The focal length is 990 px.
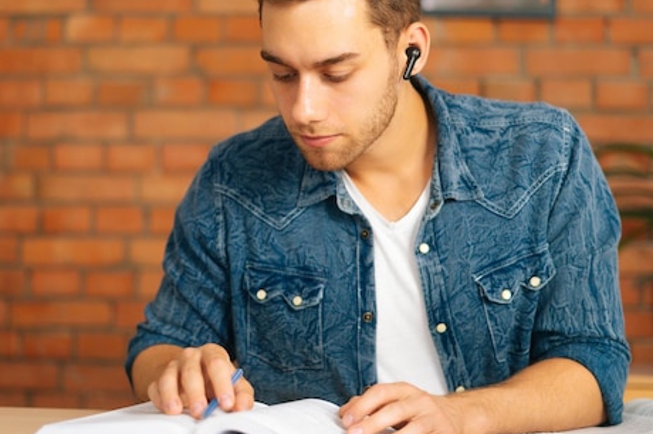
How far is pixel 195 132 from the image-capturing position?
285 cm

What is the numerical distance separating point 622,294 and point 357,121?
4.97 ft

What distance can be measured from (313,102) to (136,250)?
1.50 metres

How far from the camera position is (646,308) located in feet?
9.14

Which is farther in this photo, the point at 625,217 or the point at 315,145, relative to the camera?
the point at 625,217

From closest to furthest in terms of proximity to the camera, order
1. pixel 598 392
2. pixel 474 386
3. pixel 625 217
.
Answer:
pixel 598 392 → pixel 474 386 → pixel 625 217

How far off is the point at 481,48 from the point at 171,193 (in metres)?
0.98

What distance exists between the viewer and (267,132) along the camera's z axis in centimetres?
178

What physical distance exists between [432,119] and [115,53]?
1.40 metres

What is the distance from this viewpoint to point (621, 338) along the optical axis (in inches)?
58.2

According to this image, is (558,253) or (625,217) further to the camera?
(625,217)

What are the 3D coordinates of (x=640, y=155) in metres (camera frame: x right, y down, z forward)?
(0.88, -0.17, 2.80)

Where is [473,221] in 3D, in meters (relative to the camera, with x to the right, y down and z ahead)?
(0.24, 0.01, 1.61)

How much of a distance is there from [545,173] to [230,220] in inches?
20.7

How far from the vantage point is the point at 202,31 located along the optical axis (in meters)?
2.85

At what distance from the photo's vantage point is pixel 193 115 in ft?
9.35

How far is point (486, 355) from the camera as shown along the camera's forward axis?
1.60 meters

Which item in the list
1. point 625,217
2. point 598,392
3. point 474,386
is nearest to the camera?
point 598,392

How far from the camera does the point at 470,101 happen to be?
1.75m

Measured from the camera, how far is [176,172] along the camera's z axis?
9.35 ft

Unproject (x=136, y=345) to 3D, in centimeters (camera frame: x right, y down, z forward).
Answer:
(-30, 21, 159)

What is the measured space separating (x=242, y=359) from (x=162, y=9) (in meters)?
1.50

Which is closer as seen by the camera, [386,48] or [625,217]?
[386,48]
